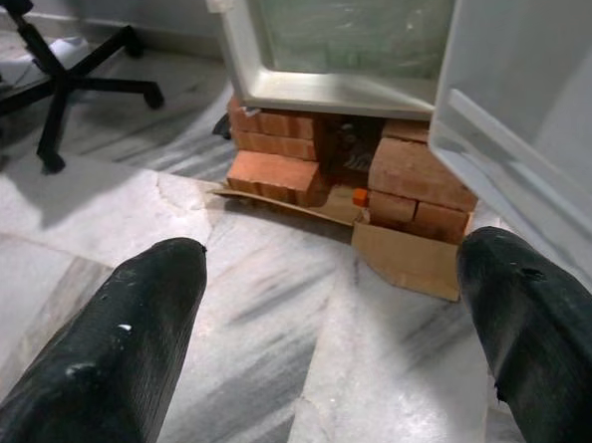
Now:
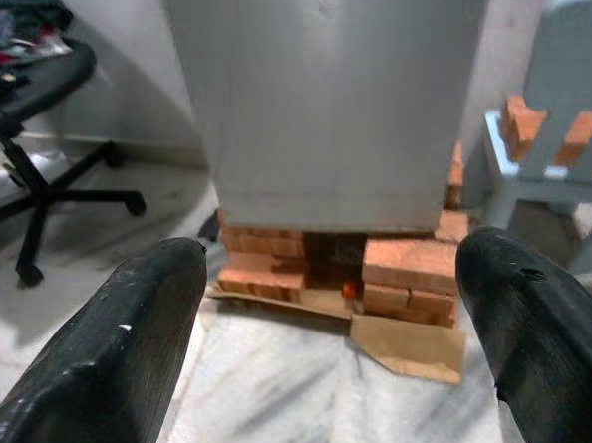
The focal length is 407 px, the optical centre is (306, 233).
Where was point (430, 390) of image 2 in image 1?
[424, 304]
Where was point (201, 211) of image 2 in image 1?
[218, 107]
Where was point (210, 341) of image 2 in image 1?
[215, 237]
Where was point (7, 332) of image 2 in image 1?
[33, 214]
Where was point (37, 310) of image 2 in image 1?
[58, 194]
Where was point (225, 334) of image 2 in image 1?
[230, 232]
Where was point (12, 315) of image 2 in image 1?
[37, 197]
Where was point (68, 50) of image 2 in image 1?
out of view
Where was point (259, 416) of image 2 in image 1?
[254, 310]
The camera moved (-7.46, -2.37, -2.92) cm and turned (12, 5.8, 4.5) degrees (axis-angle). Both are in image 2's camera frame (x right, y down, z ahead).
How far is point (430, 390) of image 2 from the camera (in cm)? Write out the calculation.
Match in image 1: (424, 304)
Lens distortion: small
With the camera's turn undone = (424, 304) rotated by (-12, -5.8, -4.5) degrees = (395, 385)
Parallax in x = 395 - 430 = -35 px
Pixels from centre = 395 - 306 = 89 px
Depth = (focal length * move right - pixels from centre * move ahead) / parallax = (407 * (-7.46) - 89 * (-2.92)) / (-35) = (-3036.22 - (-259.88)) / (-35) = -2776.34 / (-35) = 79.3 cm
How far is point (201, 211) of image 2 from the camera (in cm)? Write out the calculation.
Match in image 1: (218, 107)
Lens distortion: small
With the camera's turn undone = (218, 107) rotated by (-12, -5.8, -4.5) degrees = (172, 202)
Parallax in x = 172 - 201 = -29 px
Pixels from centre = 172 - 306 = -134 px
Depth = (focal length * move right - pixels from centre * move ahead) / parallax = (407 * (-7.46) - (-134) * (-2.92)) / (-29) = (-3036.22 - 391.28) / (-29) = -3427.5 / (-29) = 118.2 cm
